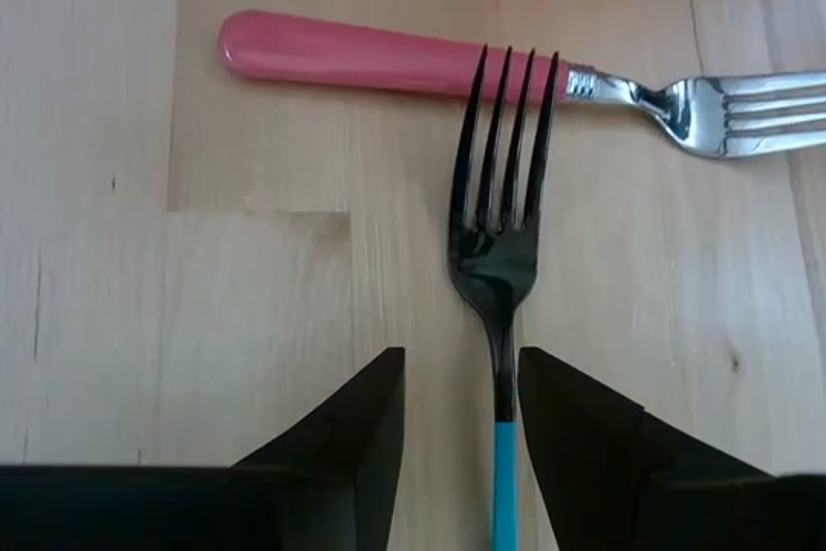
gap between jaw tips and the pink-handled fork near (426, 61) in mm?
84 mm
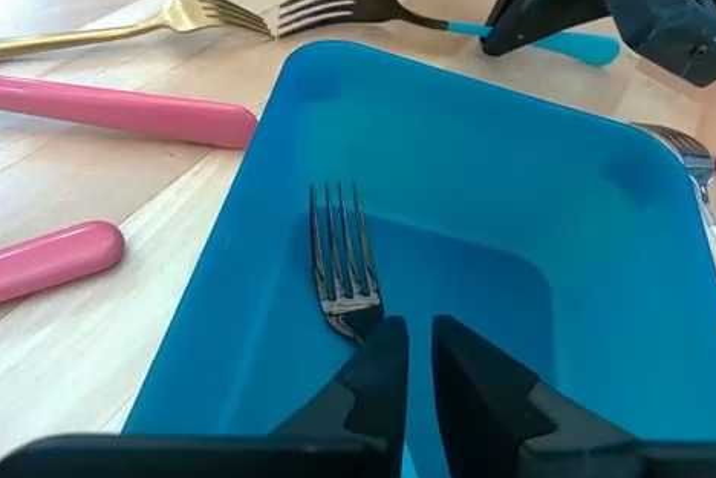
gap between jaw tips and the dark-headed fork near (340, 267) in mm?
75 mm
